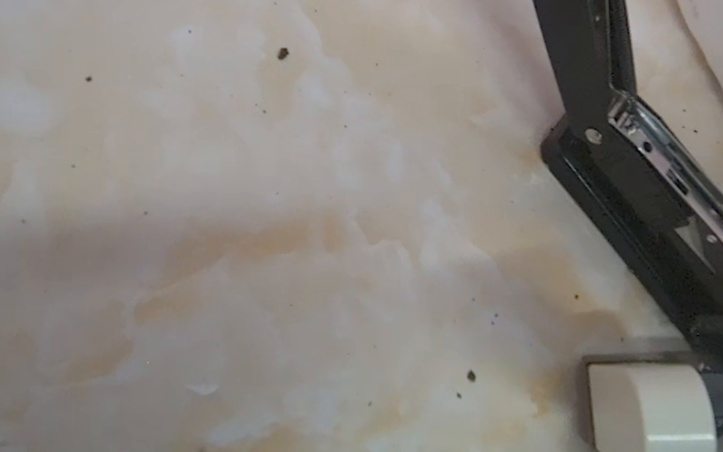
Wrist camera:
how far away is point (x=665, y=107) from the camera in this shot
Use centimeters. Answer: 24cm.
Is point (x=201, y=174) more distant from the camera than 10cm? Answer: Yes.
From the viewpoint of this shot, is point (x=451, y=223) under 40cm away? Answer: Yes.
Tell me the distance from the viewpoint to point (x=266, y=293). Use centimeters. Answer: 18cm.
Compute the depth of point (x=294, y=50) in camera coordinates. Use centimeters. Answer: 19cm.
